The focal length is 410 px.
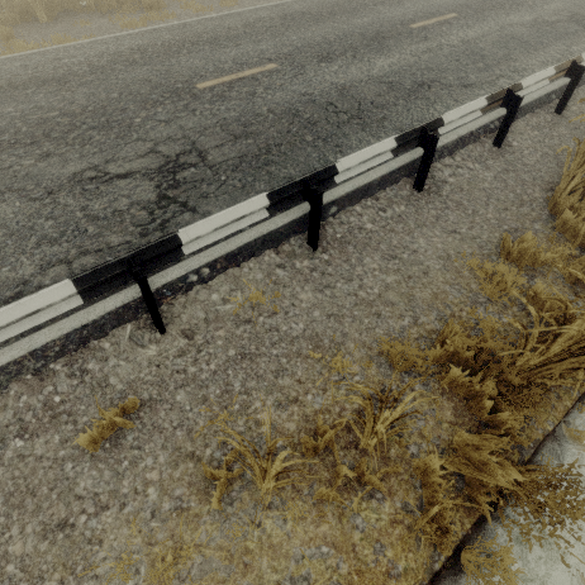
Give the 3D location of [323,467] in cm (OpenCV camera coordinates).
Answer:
(26, 145, 347)

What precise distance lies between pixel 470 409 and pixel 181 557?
2673mm

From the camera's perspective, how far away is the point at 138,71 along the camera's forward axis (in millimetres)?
7452

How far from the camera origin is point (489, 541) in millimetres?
3256

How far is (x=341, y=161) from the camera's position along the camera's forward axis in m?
4.72

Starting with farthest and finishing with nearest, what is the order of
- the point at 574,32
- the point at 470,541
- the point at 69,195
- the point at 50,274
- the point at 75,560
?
the point at 574,32, the point at 69,195, the point at 50,274, the point at 470,541, the point at 75,560

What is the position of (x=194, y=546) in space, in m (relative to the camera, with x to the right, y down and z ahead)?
(-0.72, 1.85, 3.10)

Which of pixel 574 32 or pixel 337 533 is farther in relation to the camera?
pixel 574 32

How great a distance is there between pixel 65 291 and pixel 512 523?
14.1 feet

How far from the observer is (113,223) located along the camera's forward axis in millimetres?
4896

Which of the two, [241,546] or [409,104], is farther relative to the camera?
[409,104]

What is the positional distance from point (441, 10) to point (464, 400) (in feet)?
35.8

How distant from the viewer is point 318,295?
4587mm

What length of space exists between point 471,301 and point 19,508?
4.61 m

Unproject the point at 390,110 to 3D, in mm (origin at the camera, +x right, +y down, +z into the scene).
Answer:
(1715, -3189, 6887)

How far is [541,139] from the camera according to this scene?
6856 mm

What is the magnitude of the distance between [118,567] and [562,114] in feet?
30.8

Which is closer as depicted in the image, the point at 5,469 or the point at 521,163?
the point at 5,469

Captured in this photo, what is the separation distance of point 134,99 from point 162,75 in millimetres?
1035

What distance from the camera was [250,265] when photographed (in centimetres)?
480

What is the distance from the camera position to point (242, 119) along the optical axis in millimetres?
6451

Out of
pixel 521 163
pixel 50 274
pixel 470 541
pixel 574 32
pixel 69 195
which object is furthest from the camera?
pixel 574 32

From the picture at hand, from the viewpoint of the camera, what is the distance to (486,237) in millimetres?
5273
